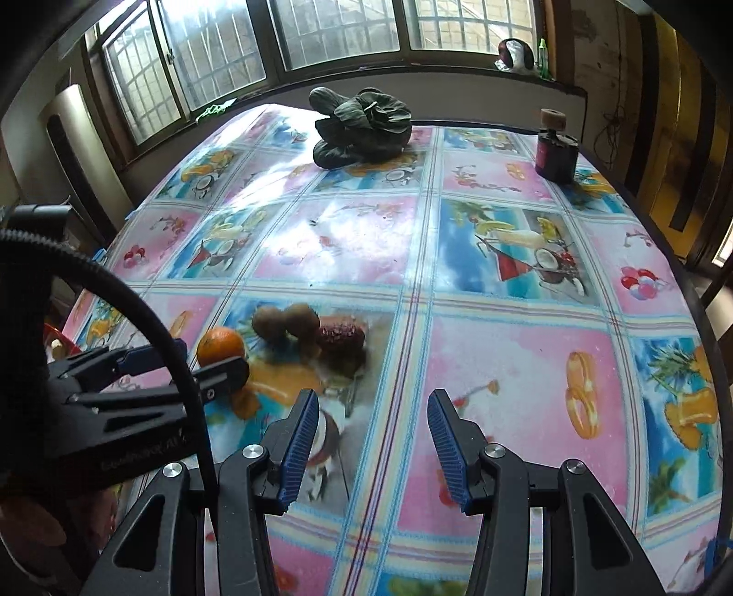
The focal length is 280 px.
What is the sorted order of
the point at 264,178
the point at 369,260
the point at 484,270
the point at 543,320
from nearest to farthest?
1. the point at 543,320
2. the point at 484,270
3. the point at 369,260
4. the point at 264,178

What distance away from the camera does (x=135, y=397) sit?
8.6cm

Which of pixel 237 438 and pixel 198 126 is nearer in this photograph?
pixel 237 438

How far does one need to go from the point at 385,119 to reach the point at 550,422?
40.5 cm

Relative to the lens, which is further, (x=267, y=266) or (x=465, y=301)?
(x=267, y=266)

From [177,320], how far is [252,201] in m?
0.193

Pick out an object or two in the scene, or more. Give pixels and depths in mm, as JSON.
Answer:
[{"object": "dark bottle", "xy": [555, 146], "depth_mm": 231}]

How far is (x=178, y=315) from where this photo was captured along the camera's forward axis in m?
0.214

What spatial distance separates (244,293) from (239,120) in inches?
17.94

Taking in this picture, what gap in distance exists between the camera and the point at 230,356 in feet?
0.497

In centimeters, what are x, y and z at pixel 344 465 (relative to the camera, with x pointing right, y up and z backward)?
(-1.2, -6.9, -12.8)

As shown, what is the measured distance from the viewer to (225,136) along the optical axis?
38.5cm

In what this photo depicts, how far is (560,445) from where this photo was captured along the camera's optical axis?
0.111 metres

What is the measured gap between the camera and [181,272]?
0.255m

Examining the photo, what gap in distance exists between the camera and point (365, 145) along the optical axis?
31.8cm

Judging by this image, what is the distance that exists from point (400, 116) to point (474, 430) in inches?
16.53

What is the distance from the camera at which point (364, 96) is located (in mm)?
327

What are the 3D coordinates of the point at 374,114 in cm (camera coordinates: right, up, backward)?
(0.9, 29.8, -31.8)
